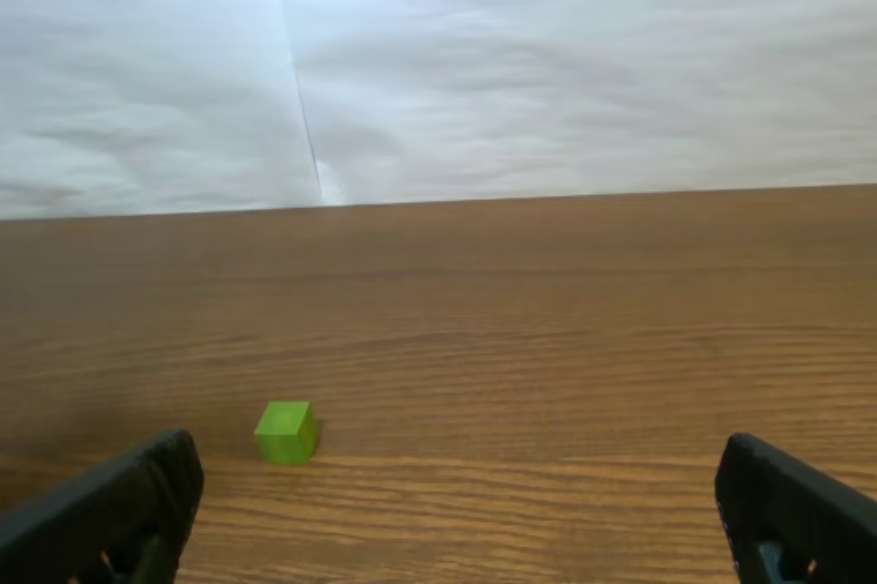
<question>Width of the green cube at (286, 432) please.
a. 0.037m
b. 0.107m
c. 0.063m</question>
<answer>a</answer>
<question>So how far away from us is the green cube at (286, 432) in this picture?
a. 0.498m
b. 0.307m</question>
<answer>b</answer>
